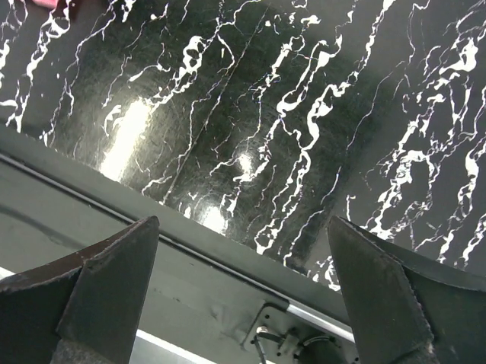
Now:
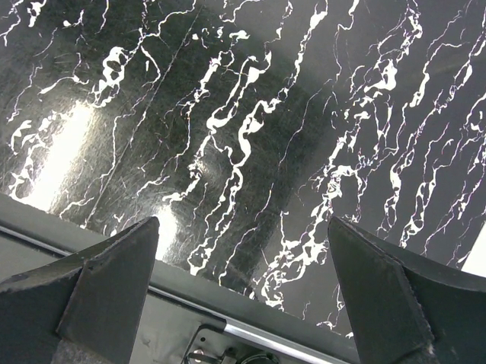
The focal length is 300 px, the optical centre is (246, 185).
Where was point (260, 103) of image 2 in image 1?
[330, 87]
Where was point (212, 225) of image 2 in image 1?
[279, 206]
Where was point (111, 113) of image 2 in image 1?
[189, 98]
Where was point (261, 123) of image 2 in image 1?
[330, 107]
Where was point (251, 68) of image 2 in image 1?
[322, 53]
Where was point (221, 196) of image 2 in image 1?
[288, 179]
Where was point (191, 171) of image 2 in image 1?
[261, 153]
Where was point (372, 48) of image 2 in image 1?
[450, 27]
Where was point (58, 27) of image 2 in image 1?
[146, 20]
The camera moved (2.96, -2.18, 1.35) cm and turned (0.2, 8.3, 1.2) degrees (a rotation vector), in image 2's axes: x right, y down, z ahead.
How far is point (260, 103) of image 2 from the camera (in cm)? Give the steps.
Same point in image 1: (330, 87)
Lens distortion: small
With the camera's turn undone = (330, 87) rotated by (-0.2, -8.3, -1.2) degrees = (283, 90)
Shift in x = 283 − 260 = 23 px
Pixels from centre = 283 − 246 = 37 px
Depth = (focal length × move right − pixels from centre × move ahead) ÷ shift = (300 × 2.96 − 37 × 1.35) ÷ 23 = (888 − 49.95) ÷ 23 = 838.05 ÷ 23 = 36.4 cm
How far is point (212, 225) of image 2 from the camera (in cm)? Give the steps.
Same point in image 1: (279, 206)
Lens distortion: small
With the camera's turn undone = (279, 206) rotated by (-0.2, -8.3, -1.2) degrees = (236, 207)
Shift in x = 236 − 212 = 24 px
Pixels from centre = 236 − 246 = -10 px
Depth = (focal length × move right − pixels from centre × move ahead) ÷ shift = (300 × 2.96 − (-10) × 1.35) ÷ 24 = (888 − (-13.5)) ÷ 24 = 901.5 ÷ 24 = 37.6 cm
